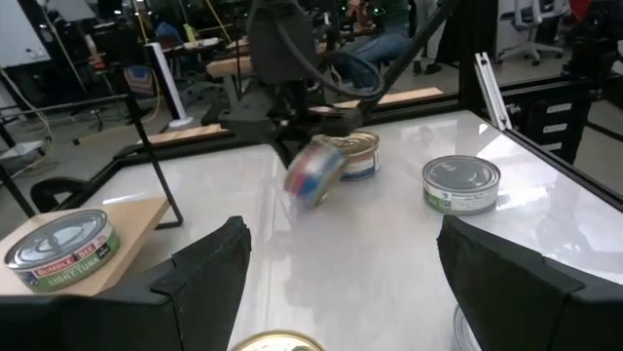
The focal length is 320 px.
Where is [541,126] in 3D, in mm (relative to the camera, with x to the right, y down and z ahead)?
(460, -107, 631)

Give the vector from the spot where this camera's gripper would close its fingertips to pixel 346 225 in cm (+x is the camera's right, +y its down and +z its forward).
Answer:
(2.8, 3.7, 26.8)

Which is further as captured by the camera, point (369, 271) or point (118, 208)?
point (118, 208)

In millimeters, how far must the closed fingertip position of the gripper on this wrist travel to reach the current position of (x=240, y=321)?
221

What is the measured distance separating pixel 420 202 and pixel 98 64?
13.829 feet

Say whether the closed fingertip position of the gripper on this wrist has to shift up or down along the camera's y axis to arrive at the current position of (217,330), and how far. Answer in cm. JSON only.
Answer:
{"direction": "down", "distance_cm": 1.9}

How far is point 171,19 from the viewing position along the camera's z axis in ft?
12.04

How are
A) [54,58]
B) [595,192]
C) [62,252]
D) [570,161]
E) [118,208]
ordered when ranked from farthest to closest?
[54,58]
[570,161]
[118,208]
[595,192]
[62,252]

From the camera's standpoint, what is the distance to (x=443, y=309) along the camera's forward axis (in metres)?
0.26

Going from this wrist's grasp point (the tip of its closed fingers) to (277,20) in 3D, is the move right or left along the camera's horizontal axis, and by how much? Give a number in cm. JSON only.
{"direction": "left", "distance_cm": 4.1}

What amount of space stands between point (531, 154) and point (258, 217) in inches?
15.65

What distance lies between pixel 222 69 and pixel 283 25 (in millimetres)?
1640

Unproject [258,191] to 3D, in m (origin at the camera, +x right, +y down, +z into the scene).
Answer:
(-0.085, 0.019, 0.478)

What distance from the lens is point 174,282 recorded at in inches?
2.47

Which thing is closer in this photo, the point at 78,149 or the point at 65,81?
the point at 78,149

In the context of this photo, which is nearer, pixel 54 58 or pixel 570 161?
pixel 570 161

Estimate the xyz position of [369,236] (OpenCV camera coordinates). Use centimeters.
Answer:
(6.2, 6.5, 35.6)

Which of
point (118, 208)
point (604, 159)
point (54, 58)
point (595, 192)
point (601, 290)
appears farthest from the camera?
point (54, 58)

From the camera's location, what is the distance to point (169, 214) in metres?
0.46

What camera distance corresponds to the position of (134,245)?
336 millimetres

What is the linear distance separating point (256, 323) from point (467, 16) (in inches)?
23.14

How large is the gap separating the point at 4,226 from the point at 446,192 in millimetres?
3128

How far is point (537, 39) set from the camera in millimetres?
3244

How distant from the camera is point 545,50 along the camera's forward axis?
313.2 cm

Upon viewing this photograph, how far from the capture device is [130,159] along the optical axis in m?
0.65

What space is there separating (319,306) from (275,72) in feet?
0.71

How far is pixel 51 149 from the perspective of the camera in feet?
11.91
